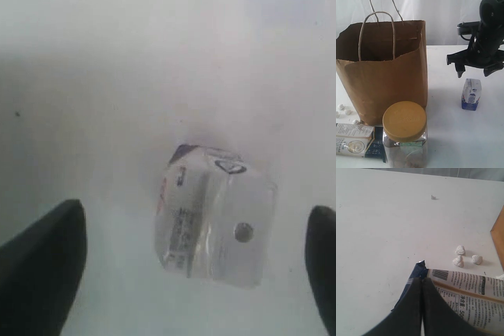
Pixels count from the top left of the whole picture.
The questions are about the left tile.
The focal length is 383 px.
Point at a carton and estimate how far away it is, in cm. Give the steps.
Location: (215, 216)
Edge pixels: (157, 204), (271, 226)
Apparent span = sqrt((271 - 157)^2 + (226 - 204)^2) = 116 px
Actual span: about 4.7 cm
Depth = focal length * actual span / apparent span = 383 * 4.7 / 116 = 15.5 cm
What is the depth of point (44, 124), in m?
0.256
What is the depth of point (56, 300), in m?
0.091
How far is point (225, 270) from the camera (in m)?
0.154
